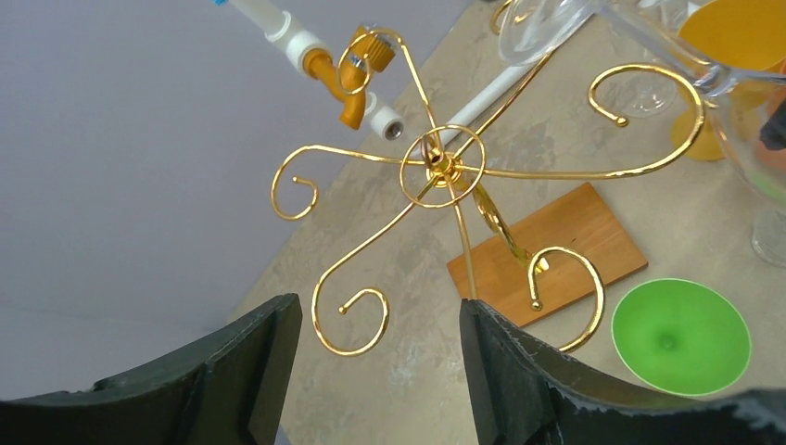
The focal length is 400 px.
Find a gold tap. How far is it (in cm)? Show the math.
Position in the image: (372, 53)
Edge pixels: (330, 92), (392, 48)
Apparent size = √((392 − 330)² + (92 − 48)²) = 76 px
Physical size ≈ 6.7 cm
Distance = focal length × physical size ÷ apparent size = 400 × 6.7 ÷ 76 = 35.3 cm
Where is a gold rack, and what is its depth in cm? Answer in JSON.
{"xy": [451, 175], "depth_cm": 25.0}
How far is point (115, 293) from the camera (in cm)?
61.0
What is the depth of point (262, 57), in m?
0.56
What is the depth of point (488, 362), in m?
0.09
